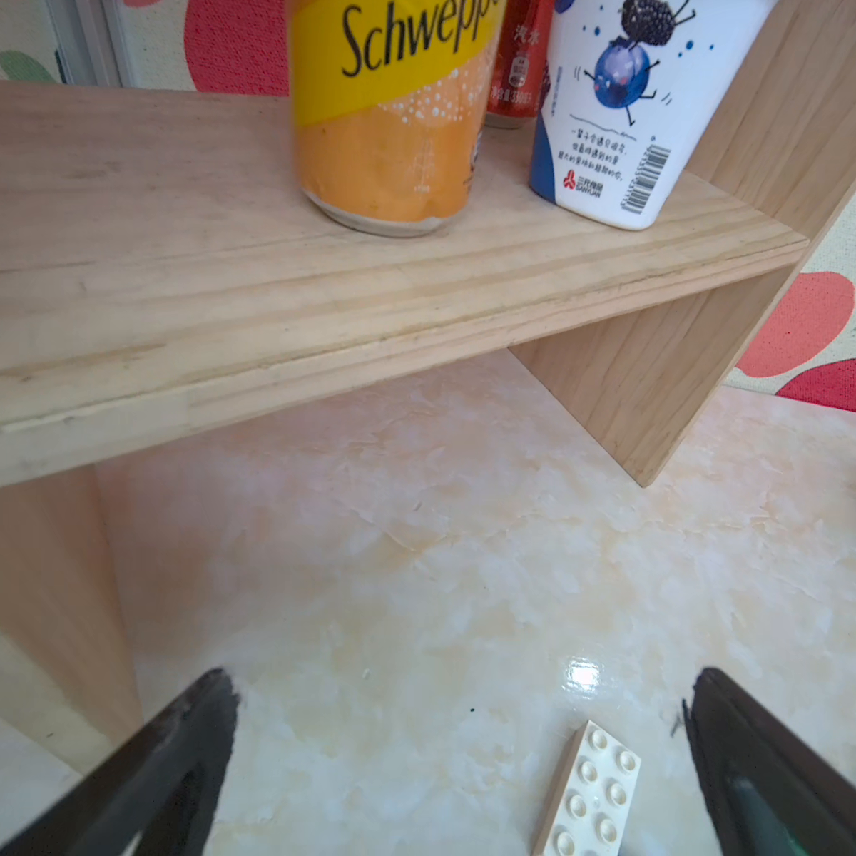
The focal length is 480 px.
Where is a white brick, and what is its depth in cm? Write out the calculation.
Location: (593, 792)
Opposite edges: (555, 785), (630, 808)
Size in pixels = √((630 − 555)² + (808 − 785)²) = 78 px
Physical size ≈ 3.7 cm
Depth = focal length × physical size / size in pixels = 480 × 3.7 / 78 = 22.8 cm
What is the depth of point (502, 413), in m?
0.450
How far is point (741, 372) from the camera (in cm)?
58.9
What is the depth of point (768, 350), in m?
0.569
